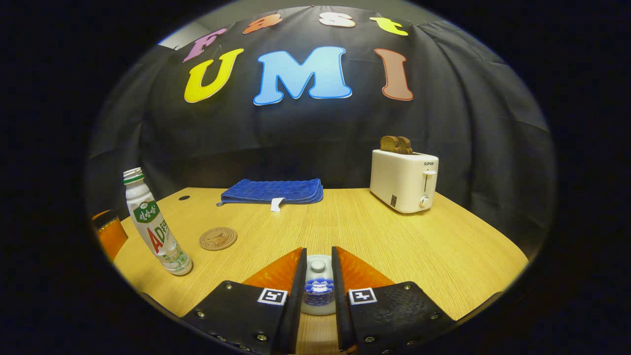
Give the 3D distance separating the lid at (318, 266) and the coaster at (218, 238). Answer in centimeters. 24.3 cm
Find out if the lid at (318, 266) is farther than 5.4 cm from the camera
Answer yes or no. Yes
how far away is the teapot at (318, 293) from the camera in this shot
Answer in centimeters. 9.4 cm
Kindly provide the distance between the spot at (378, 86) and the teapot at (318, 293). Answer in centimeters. 67.9 cm
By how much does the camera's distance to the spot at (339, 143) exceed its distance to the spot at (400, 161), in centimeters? 20.7 cm
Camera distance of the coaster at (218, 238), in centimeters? 25.0 cm
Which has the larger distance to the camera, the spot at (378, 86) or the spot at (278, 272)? The spot at (378, 86)
